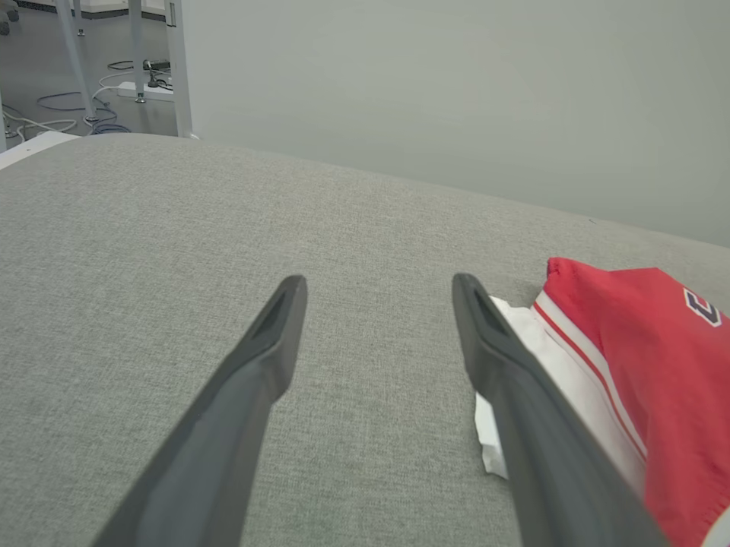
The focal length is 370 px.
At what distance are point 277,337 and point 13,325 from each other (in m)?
0.207

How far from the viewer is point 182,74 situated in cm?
61.6

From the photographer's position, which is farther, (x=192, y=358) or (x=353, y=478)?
(x=192, y=358)

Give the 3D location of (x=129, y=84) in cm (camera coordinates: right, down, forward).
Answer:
(-93.6, -75.3, 142.1)

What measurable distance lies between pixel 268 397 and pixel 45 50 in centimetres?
244.2

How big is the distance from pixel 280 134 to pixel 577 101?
495 mm

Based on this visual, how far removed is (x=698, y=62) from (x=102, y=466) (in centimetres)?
79.0

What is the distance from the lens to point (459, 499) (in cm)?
17.4

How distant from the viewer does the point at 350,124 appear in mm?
633

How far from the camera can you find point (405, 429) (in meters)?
0.192

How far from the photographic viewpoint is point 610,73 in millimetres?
531

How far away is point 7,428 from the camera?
16.0 centimetres

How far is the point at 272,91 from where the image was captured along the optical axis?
614 mm

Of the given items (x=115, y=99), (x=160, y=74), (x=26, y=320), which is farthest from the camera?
(x=160, y=74)

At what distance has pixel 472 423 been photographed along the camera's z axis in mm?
201

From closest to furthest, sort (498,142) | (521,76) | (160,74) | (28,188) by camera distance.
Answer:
(28,188) → (521,76) → (498,142) → (160,74)

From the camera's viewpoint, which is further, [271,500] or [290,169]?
[290,169]

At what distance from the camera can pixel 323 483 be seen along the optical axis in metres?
0.169

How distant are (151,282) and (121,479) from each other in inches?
4.62

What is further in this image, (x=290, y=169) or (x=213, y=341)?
(x=290, y=169)

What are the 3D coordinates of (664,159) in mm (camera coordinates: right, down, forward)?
(499, -190, 597)

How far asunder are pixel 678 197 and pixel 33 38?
2768 millimetres

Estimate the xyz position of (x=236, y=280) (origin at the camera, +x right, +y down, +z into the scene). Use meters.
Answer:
(-0.085, 0.004, 0.246)
